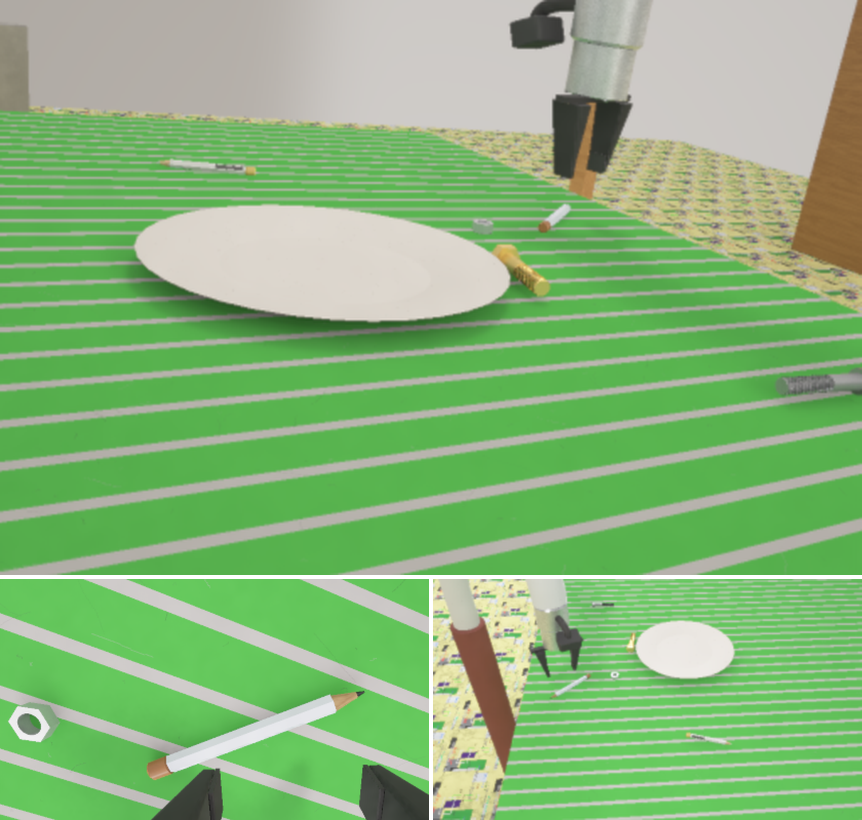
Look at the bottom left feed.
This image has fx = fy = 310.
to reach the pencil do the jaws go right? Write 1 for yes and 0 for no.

0

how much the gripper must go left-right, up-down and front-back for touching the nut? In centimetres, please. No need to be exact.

12 centimetres to the left; 1 centimetre up; 4 centimetres forward

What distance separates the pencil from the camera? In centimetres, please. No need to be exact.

15 centimetres

